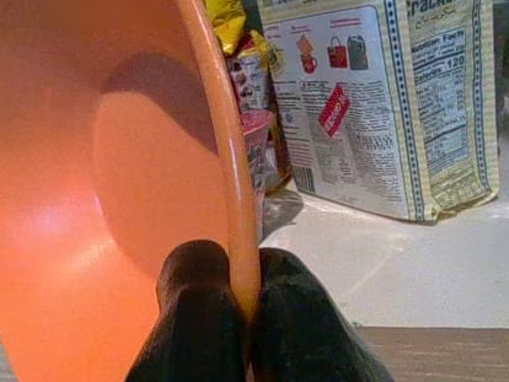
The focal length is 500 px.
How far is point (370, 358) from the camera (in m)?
0.067
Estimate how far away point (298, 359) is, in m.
0.062
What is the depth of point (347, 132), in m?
0.334
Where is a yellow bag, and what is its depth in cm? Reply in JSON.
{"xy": [382, 80], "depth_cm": 29.0}
